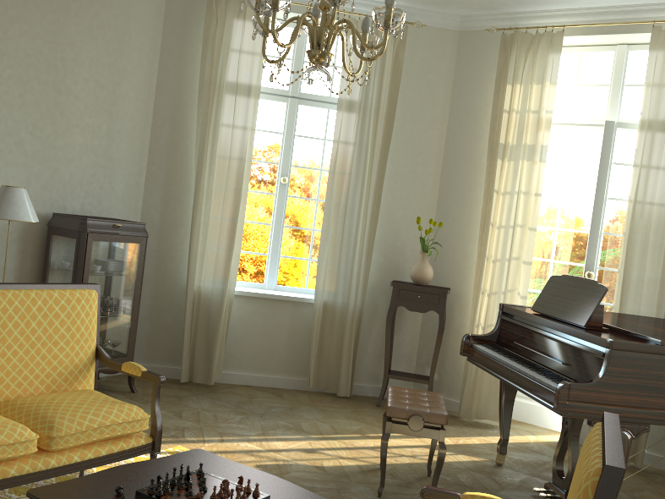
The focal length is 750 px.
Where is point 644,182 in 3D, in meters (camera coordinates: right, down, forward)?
(2.40, -0.52, 5.82)

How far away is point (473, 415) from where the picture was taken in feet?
21.6

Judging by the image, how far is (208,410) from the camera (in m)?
5.84

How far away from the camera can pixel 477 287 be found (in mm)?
6678

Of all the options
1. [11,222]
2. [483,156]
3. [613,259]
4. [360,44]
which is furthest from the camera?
[483,156]

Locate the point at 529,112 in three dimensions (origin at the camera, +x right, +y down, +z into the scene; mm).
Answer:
(1680, -1165, 6437)

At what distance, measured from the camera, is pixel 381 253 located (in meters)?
7.01

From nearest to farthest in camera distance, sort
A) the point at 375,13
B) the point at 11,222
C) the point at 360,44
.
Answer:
the point at 375,13 < the point at 360,44 < the point at 11,222

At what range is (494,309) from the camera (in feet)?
21.4

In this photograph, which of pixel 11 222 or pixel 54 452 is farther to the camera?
pixel 11 222

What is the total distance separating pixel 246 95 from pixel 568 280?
3.21 meters

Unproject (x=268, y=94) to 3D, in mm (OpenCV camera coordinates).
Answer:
(-608, -1467, 7078)

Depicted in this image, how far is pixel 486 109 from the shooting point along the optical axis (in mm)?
6831

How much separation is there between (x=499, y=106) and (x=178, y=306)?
3350mm

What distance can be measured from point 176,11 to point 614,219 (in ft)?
13.6

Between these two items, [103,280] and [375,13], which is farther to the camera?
[103,280]

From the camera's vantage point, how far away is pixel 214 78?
6480 millimetres

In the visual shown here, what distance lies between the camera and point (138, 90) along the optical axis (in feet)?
21.0

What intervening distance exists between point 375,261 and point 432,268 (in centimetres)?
57

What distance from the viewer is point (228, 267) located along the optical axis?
649 cm

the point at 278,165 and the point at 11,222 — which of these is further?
the point at 278,165

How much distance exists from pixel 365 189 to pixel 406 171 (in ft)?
1.66

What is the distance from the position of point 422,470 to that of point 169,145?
352 cm
